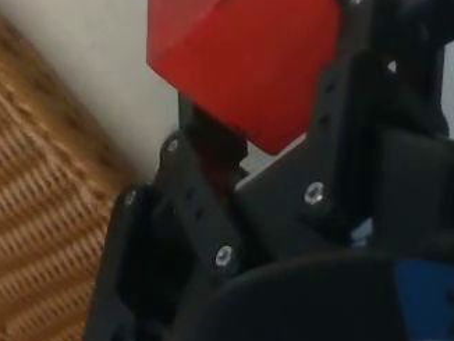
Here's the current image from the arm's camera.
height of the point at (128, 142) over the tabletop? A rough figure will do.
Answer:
0 cm
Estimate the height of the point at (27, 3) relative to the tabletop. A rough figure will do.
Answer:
0 cm
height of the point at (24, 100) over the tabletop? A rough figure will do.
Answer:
6 cm
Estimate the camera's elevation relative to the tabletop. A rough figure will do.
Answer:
36 cm
